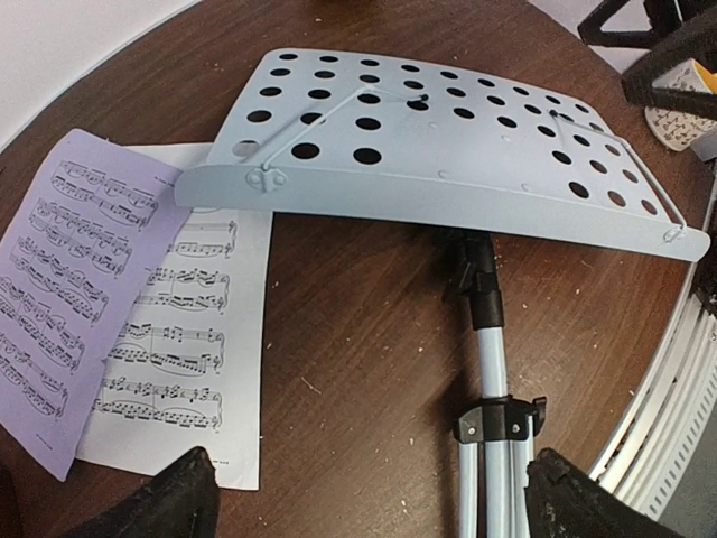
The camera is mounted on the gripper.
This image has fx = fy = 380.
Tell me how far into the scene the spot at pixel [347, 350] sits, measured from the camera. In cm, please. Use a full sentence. The distance between the lens and the spot at pixel [347, 350] is 28.6 centimeters.
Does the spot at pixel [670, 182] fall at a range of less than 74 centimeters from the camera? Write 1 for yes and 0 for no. 1
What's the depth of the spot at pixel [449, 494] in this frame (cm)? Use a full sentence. Looking through the camera, the spot at pixel [449, 494] is about 26.2 centimeters away.
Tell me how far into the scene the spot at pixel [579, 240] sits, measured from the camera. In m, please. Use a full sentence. The range from the camera to the spot at pixel [579, 240] is 0.220 meters.
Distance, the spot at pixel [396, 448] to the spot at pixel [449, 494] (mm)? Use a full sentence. In the real scene, the spot at pixel [396, 448] and the spot at pixel [449, 494] are separated by 60 millimeters, point to point.
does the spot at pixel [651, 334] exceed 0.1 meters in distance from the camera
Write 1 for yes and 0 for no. 1
